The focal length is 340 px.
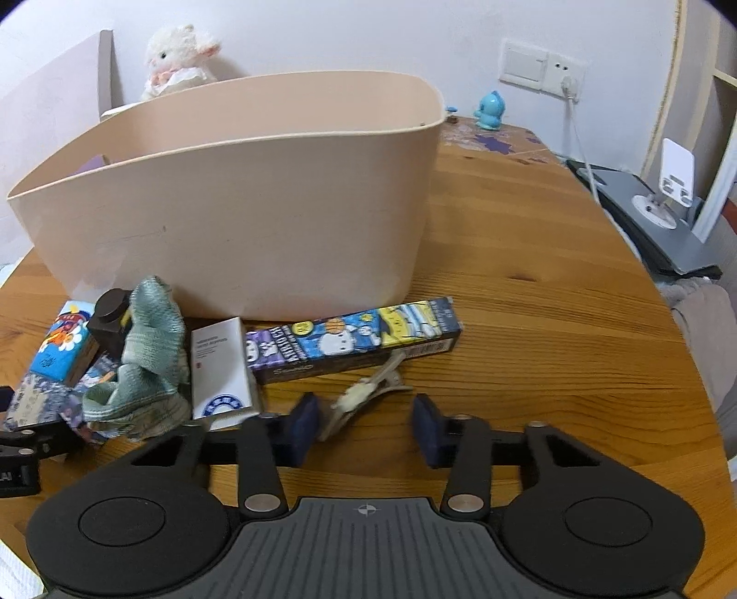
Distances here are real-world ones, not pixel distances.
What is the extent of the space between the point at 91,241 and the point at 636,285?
1.335 feet

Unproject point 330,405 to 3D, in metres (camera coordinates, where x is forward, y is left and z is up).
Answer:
(0.167, 0.017, -0.040)

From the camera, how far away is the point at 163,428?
146mm

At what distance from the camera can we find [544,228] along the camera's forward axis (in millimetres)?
288

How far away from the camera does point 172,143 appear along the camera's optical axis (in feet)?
0.908

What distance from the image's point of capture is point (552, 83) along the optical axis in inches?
17.92

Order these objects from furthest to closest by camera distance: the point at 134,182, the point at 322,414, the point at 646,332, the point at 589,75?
the point at 589,75, the point at 646,332, the point at 322,414, the point at 134,182

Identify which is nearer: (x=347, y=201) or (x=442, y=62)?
(x=347, y=201)

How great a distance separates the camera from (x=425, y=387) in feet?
0.583

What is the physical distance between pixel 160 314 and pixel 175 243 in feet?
0.115

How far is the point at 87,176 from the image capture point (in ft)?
0.348

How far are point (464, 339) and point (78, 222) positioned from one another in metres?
0.229

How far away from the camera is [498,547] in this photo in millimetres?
45

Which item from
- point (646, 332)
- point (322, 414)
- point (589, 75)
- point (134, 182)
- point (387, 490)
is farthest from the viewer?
point (589, 75)

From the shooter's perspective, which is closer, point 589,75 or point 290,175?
point 290,175

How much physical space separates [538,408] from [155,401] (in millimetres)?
190

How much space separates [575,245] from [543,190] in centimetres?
11.1

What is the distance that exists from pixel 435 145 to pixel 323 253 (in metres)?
0.067

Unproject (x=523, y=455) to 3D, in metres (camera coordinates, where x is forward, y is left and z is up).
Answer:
(0.081, -0.043, -0.035)

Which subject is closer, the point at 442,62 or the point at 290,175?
the point at 290,175

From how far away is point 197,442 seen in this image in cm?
8.0

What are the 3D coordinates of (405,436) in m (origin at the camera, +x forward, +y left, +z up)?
(0.160, -0.019, -0.054)

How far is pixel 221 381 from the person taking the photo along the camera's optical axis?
16.0cm
